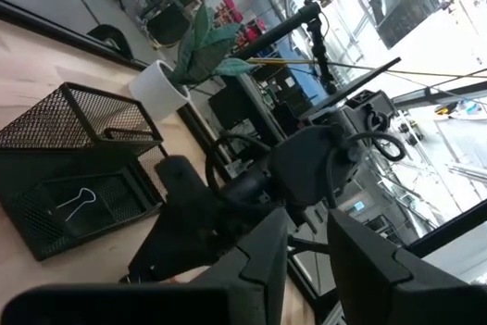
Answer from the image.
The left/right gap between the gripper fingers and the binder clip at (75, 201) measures two hundred nine millimetres left.
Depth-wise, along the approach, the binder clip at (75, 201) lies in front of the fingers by one hundred sixty-one millimetres.
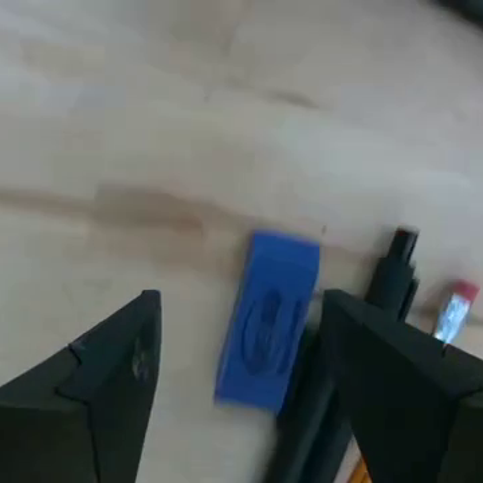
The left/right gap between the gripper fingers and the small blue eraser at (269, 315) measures seven millimetres right.
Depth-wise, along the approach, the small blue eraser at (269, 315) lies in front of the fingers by eighteen millimetres.
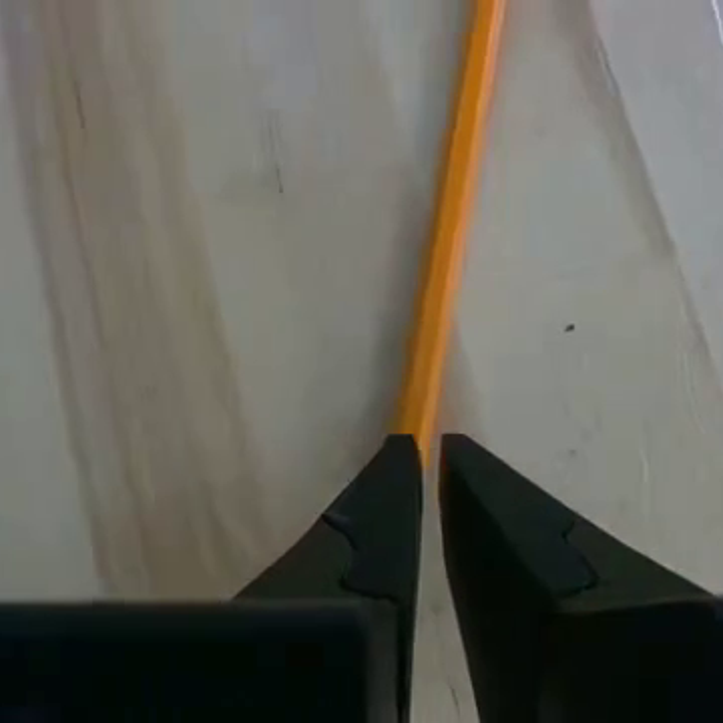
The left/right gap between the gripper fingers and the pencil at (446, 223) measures two millimetres right.
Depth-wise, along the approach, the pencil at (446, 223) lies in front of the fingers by twenty-eight millimetres.
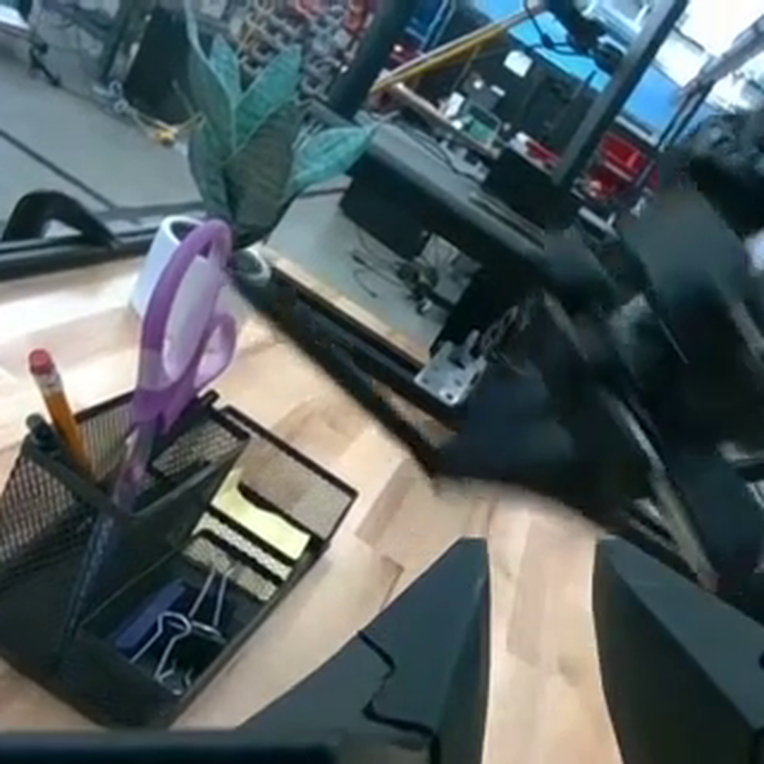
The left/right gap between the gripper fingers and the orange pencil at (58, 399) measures one hundred sixty-six millimetres left.
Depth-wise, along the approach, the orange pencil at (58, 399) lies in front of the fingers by one hundred seventy-six millimetres.
